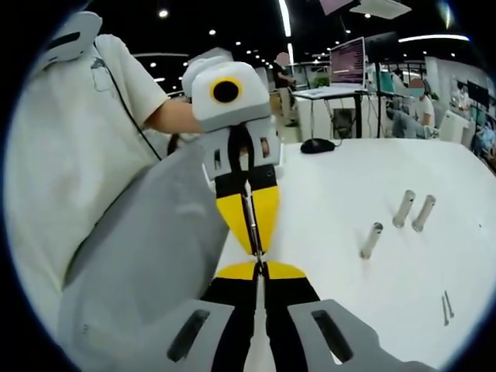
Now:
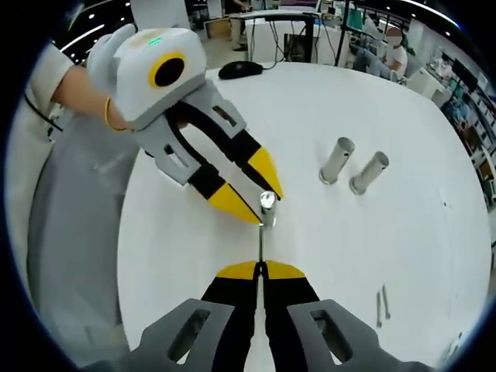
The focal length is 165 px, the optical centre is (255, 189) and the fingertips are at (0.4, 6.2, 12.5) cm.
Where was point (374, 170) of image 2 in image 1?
[427, 210]
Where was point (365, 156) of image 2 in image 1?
[419, 205]
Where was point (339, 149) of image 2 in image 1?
[406, 197]
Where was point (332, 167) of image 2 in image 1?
[401, 213]
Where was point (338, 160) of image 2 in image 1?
[405, 208]
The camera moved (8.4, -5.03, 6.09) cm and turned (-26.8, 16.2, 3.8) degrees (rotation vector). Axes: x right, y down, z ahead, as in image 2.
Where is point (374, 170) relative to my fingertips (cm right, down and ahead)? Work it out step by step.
Same point in image 1: (427, 210)
Lens distortion: too large to triangulate
Depth ~ 14.1 cm
Right of the camera ~ 12.6 cm
Down from the camera ~ -2.0 cm
From the fingertips = (right, down, depth) - fingertips = (12.6, -2.0, 14.1) - (0.4, 6.2, 12.5) = (12.2, -8.2, 1.6) cm
Is that point where the fingertips would close? no
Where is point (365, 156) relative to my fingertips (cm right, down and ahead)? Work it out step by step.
Same point in image 1: (419, 205)
Lens distortion: too large to triangulate
Depth ~ 20.7 cm
Right of the camera ~ 16.6 cm
Down from the camera ~ -5.0 cm
From the fingertips = (right, down, depth) - fingertips = (16.6, -5.0, 20.7) - (0.4, 6.2, 12.5) = (16.2, -11.2, 8.2) cm
Is that point where the fingertips would close? no
